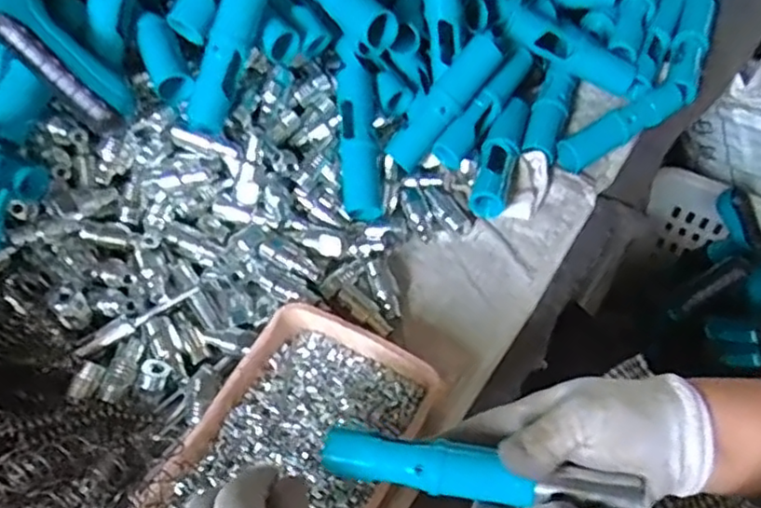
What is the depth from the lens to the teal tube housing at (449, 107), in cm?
53.6
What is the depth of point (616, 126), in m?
0.562
